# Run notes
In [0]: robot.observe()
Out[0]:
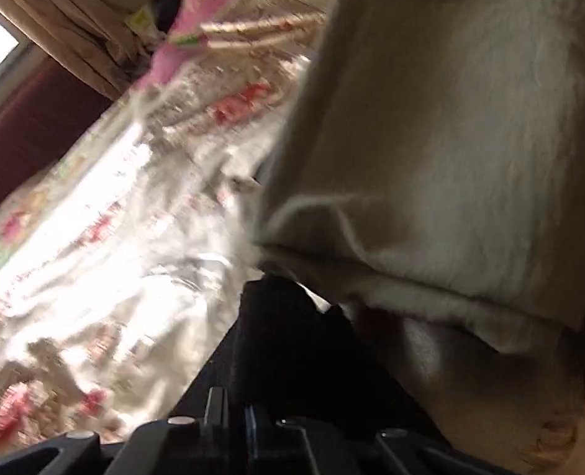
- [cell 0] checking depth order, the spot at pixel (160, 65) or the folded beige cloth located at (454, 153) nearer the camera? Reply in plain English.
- Should be the folded beige cloth located at (454, 153).
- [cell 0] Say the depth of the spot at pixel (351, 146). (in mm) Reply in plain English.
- About 246 millimetres.
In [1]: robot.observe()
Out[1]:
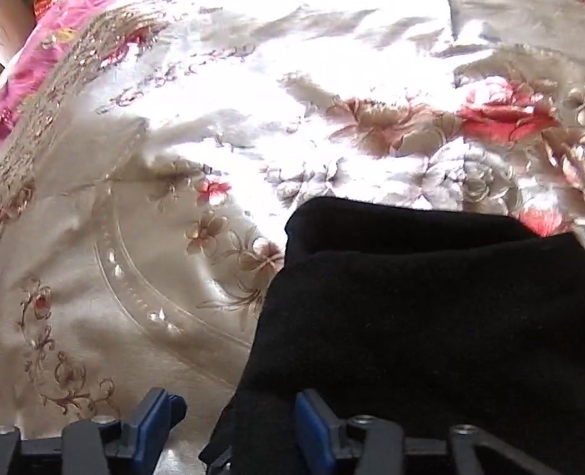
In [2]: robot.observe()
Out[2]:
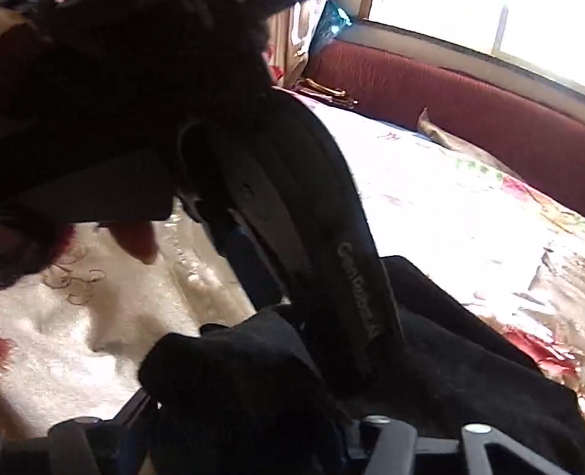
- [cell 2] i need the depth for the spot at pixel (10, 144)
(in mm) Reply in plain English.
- The spot at pixel (10, 144) sits about 81 millimetres away.
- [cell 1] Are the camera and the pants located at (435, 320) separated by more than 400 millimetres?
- nope
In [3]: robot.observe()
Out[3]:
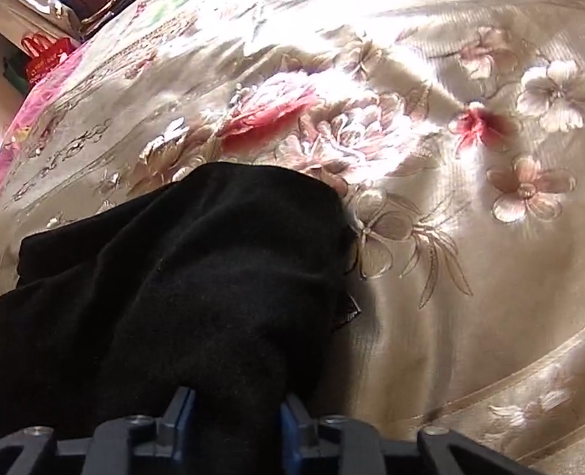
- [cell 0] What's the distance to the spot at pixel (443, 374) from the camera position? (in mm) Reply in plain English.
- That's 201 millimetres.
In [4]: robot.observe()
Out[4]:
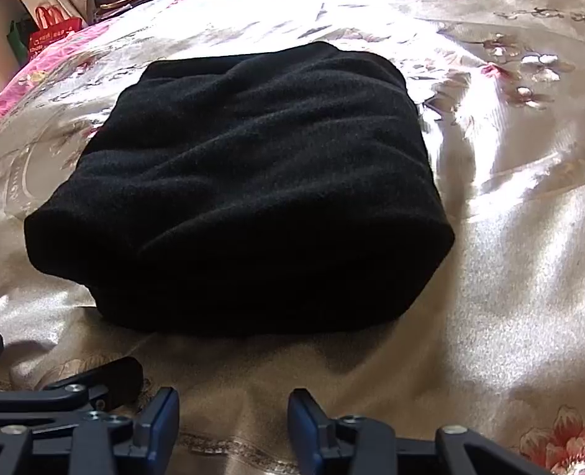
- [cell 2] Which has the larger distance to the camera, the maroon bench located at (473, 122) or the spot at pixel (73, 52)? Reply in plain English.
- Probably the maroon bench located at (473, 122).
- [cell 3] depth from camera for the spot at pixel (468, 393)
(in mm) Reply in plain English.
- The spot at pixel (468, 393) sits about 149 millimetres away.
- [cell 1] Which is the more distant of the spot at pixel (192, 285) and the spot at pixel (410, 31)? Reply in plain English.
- The more distant is the spot at pixel (410, 31).
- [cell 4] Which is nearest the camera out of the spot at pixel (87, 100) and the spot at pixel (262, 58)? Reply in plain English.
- The spot at pixel (262, 58) is closest.
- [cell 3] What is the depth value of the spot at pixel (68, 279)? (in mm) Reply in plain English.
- It's about 204 millimetres away.
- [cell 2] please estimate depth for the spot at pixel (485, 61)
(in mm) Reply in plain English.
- 2037 millimetres or so.
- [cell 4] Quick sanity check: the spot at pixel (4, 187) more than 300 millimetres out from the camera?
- yep
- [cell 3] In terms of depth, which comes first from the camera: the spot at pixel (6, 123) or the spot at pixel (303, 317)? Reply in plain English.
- The spot at pixel (303, 317) sits closer.
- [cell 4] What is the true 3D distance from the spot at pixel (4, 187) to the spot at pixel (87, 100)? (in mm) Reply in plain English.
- roughly 178 millimetres
